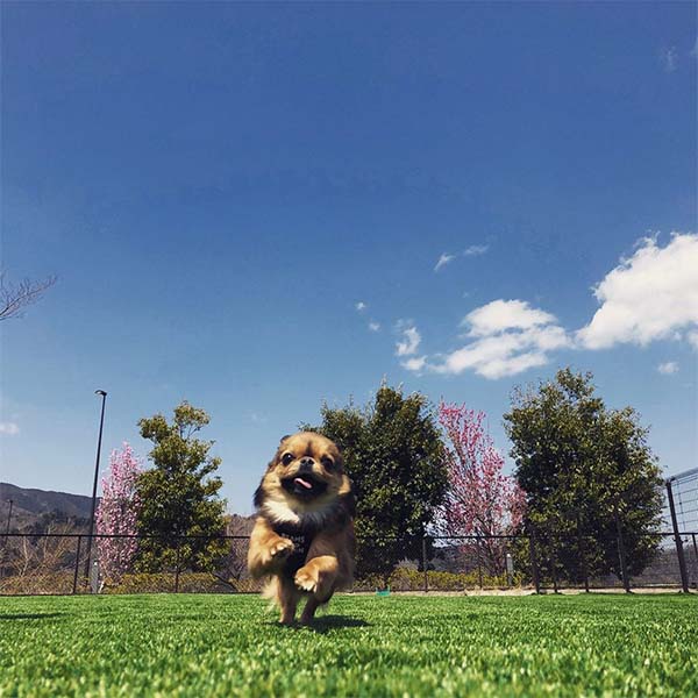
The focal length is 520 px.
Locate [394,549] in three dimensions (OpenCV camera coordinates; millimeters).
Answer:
(2082, 9091, 23453)

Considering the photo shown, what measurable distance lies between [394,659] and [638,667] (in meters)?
1.21

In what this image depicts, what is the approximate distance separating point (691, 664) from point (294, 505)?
2.74m

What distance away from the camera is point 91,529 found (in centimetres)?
2509

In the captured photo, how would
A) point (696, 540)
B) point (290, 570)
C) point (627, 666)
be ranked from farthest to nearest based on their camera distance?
1. point (696, 540)
2. point (290, 570)
3. point (627, 666)

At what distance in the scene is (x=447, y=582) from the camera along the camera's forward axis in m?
20.8

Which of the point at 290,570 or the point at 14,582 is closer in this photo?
the point at 290,570

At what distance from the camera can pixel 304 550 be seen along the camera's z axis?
4.12m

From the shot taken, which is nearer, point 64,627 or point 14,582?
point 64,627

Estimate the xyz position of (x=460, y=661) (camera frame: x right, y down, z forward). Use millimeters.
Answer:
(547, 1539, 2551)

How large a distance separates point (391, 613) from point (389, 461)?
62.0 feet

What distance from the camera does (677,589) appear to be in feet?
49.5

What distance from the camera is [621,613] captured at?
720 cm

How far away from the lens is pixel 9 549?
80.9ft

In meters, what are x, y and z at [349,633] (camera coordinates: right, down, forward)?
(0.00, 2.13, 3.88)

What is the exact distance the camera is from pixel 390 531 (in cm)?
2427

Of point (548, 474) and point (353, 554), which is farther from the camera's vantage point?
point (548, 474)

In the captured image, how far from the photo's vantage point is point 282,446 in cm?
458

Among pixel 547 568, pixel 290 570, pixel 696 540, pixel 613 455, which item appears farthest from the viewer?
pixel 613 455

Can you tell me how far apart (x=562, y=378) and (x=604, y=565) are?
12.7m

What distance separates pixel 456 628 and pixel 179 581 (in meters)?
18.5

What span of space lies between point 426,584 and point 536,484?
954 cm

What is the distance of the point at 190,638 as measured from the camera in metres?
3.73
